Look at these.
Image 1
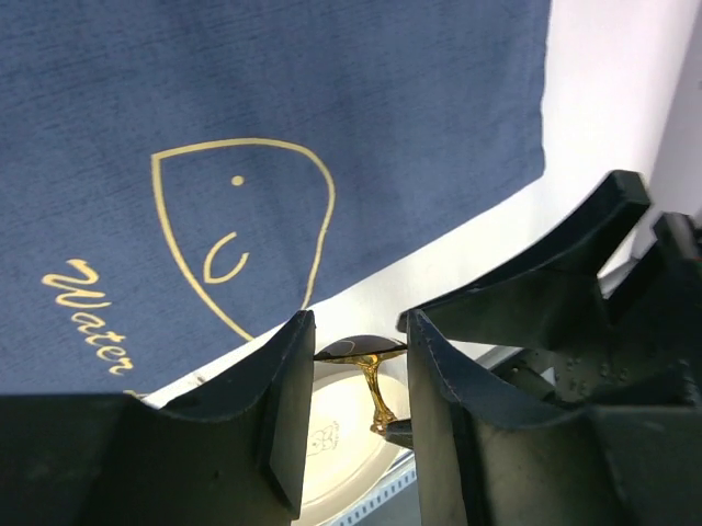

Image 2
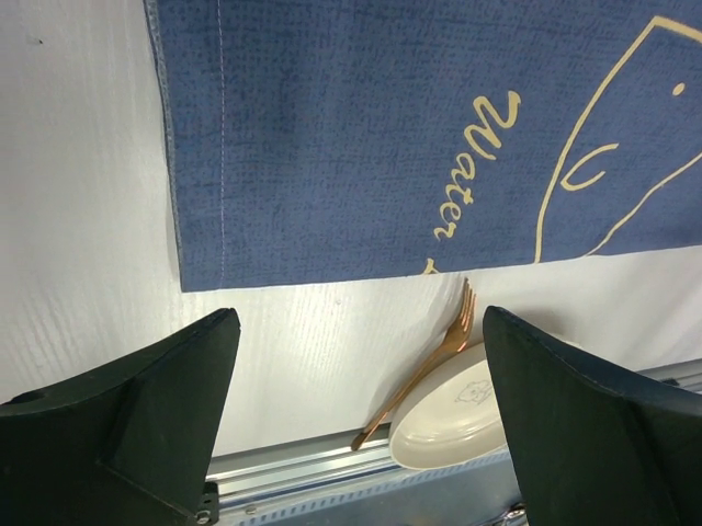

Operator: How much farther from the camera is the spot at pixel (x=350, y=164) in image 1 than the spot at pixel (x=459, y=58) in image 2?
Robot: 12.2 cm
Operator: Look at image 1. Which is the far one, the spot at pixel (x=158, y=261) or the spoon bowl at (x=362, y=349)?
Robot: the spot at pixel (x=158, y=261)
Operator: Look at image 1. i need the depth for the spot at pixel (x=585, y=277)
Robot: about 18.0 cm
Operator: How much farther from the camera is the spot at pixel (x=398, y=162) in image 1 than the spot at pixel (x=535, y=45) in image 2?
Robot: 13.7 cm
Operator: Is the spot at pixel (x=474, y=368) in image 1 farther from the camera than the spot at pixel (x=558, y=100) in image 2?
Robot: no
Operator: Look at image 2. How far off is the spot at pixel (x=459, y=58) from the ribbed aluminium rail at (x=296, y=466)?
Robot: about 36.1 cm
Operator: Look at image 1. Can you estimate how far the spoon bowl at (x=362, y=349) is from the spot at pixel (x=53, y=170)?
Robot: about 18.1 cm
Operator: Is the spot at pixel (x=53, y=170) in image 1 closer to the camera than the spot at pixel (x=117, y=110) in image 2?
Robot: no
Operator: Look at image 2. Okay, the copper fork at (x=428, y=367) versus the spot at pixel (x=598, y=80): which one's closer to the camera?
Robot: the spot at pixel (x=598, y=80)
